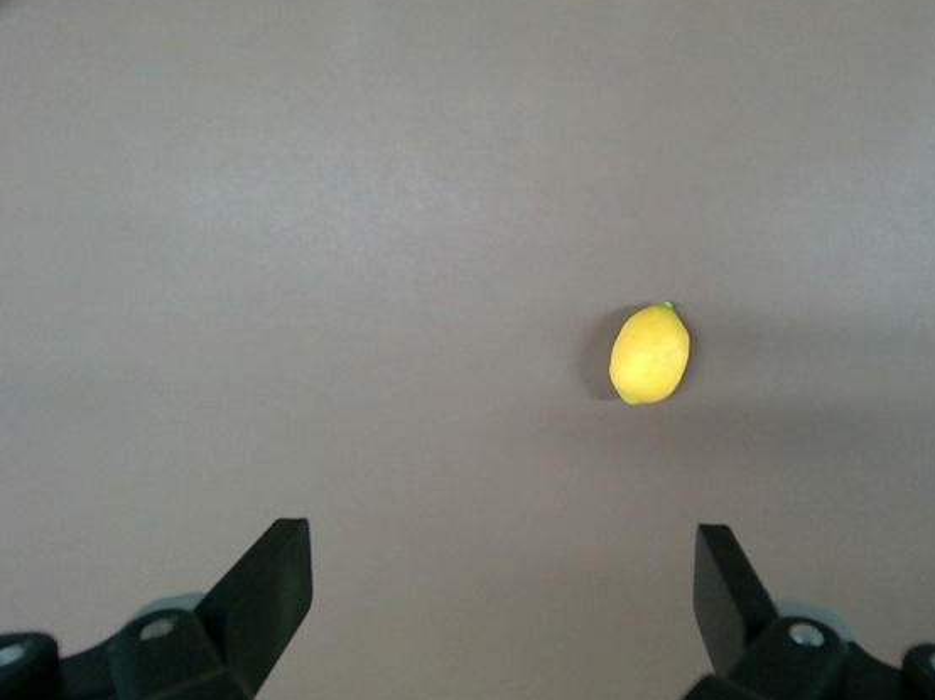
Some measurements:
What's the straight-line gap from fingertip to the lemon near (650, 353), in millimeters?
It measures 393 mm.

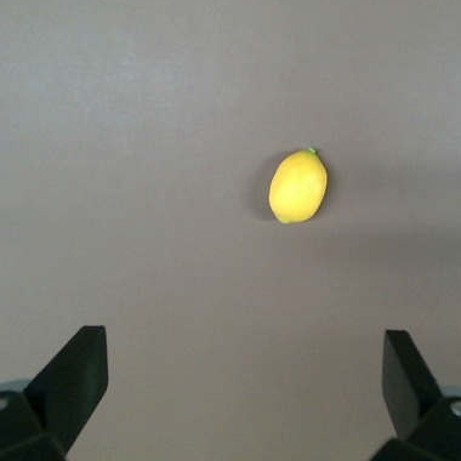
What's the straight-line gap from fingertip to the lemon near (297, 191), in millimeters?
It measures 374 mm.

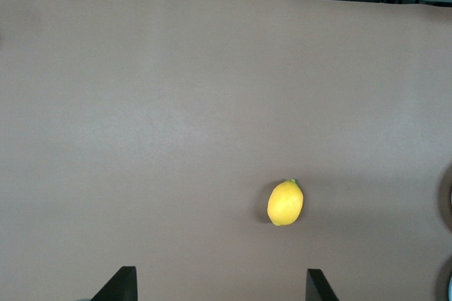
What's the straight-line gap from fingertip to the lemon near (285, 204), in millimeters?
It measures 380 mm.

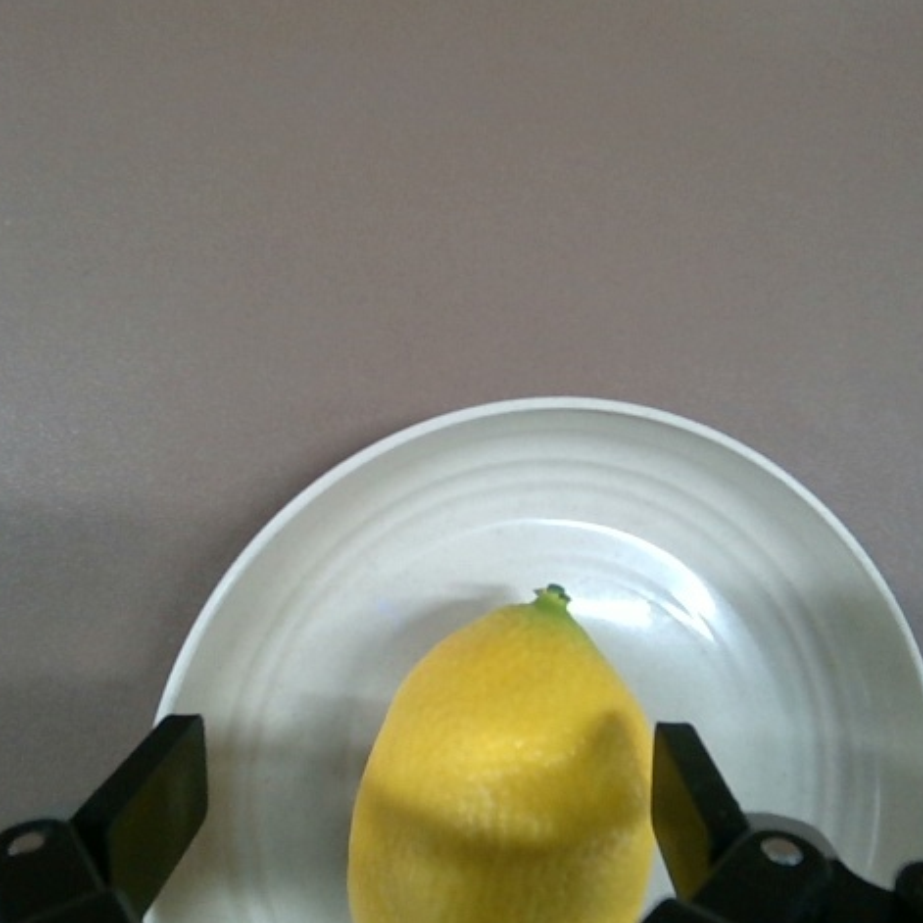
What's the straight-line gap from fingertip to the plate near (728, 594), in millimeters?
It measures 92 mm.

